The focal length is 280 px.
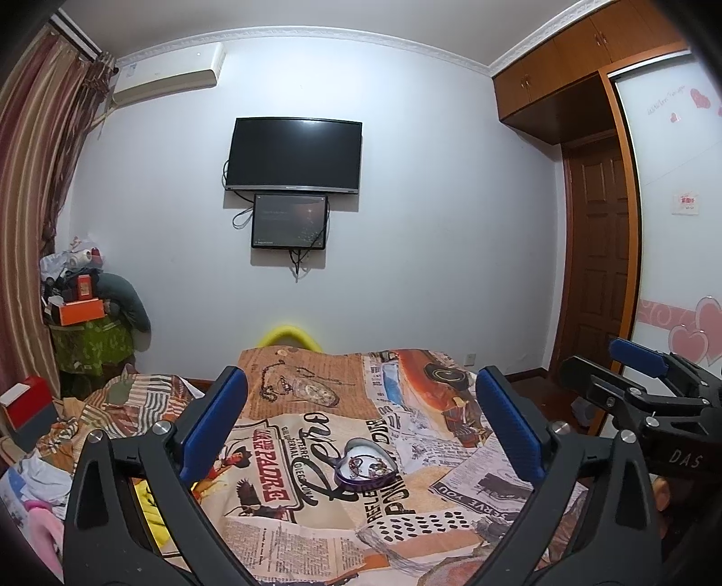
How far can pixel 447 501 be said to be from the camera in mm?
300

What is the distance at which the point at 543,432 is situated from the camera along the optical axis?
6.8 centimetres

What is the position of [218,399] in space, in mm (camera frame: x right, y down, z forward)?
(-54, 41, 89)

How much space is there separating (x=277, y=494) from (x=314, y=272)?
50.44 inches

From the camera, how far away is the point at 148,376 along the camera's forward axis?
82.7 cm

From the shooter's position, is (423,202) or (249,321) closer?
(249,321)

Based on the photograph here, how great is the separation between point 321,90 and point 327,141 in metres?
0.421

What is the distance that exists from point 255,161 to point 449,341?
1.614 m

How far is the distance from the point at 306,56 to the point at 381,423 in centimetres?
201.1

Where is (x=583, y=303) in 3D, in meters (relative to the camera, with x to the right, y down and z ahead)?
(1.687, 0.098, 1.612)

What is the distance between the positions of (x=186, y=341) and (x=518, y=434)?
1.743 metres

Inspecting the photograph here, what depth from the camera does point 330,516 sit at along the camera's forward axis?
11.45 inches

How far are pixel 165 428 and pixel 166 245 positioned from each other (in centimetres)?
166.3

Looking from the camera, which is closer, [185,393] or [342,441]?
[342,441]

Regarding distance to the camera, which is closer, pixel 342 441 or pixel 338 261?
pixel 342 441

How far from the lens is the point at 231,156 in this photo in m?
1.254

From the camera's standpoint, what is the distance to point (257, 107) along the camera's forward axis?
51.38 inches

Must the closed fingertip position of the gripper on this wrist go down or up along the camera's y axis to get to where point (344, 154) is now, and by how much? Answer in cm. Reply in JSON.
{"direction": "up", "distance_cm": 77.9}

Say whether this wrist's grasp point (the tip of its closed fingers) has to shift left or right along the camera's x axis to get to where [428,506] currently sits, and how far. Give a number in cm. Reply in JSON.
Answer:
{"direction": "right", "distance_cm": 9.4}

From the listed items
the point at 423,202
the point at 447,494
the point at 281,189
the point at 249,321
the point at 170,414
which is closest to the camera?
the point at 447,494

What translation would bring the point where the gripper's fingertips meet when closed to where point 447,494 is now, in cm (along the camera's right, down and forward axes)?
(12.9, 27.3, 19.0)

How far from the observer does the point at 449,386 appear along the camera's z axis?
31.27 inches

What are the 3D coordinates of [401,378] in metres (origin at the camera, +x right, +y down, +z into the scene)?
(0.130, 0.285, 0.866)

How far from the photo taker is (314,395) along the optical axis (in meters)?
0.686

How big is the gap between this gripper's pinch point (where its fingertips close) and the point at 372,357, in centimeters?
87.9

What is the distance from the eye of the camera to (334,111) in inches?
55.32

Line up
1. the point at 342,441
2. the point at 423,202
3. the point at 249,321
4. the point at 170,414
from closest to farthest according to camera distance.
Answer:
the point at 342,441 → the point at 170,414 → the point at 249,321 → the point at 423,202
